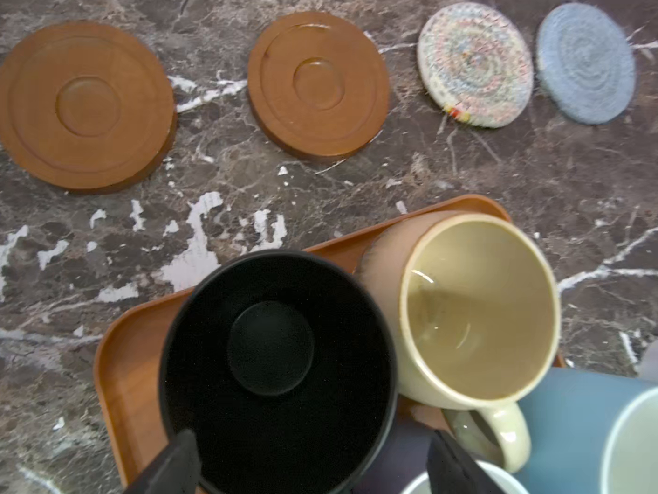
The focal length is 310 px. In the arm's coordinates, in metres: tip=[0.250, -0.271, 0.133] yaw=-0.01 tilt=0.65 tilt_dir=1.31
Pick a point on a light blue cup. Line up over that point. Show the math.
Light blue cup: at (637, 472)
Where the gripper would land: (276, 382)
Error right in the picture: about 0.202 m
Error up in the picture: about -0.044 m
Picture right, in the arm's axes = (cos(yaw), sin(yaw)) = (cos(-0.01), sin(-0.01)) = (1.000, -0.010)
Picture up, in the arm's axes = (-sin(yaw), cos(yaw)) = (0.010, 1.000)
Move = error right * picture right + error up * picture up = 0.202 * (1.000, -0.010) + (-0.044) * (0.010, 1.000) = (0.202, -0.046) m
New position = tip + move = (0.250, -0.271) + (0.202, -0.046) = (0.452, -0.317) m
Length of the move = sqrt(0.202^2 + (-0.046)^2) = 0.207 m
Lined up before moving (within 0.02 m)? 0.207 >= 0.02, so no
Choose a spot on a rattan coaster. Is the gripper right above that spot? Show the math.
Rattan coaster: at (476, 64)
Where the gripper would land: (276, 382)
Error right in the picture: about 0.166 m
Error up in the picture: about 0.237 m
Picture right, in the arm's axes = (cos(yaw), sin(yaw)) = (cos(-0.01), sin(-0.01)) = (1.000, -0.010)
Picture up, in the arm's axes = (-sin(yaw), cos(yaw)) = (0.010, 1.000)
Move = error right * picture right + error up * picture up = 0.166 * (1.000, -0.010) + 0.237 * (0.010, 1.000) = (0.168, 0.235) m
New position = tip + move = (0.250, -0.271) + (0.168, 0.235) = (0.418, -0.036) m
Length of the move = sqrt(0.168^2 + 0.235^2) = 0.289 m
Lined up (within 0.02 m)? 0.289 >= 0.02, so no
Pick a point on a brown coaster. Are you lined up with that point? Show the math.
Brown coaster: at (81, 99)
Where the gripper would land: (276, 382)
Error right in the picture: about -0.131 m
Error up in the picture: about 0.174 m
Picture right, in the arm's axes = (cos(yaw), sin(yaw)) = (cos(-0.01), sin(-0.01)) = (1.000, -0.010)
Picture up, in the arm's axes = (-sin(yaw), cos(yaw)) = (0.010, 1.000)
Move = error right * picture right + error up * picture up = -0.131 * (1.000, -0.010) + 0.174 * (0.010, 1.000) = (-0.129, 0.175) m
New position = tip + move = (0.250, -0.271) + (-0.129, 0.175) = (0.121, -0.096) m
Length of the move = sqrt((-0.129)^2 + 0.175^2) = 0.217 m
Lined up (within 0.02 m)? 0.217 >= 0.02, so no
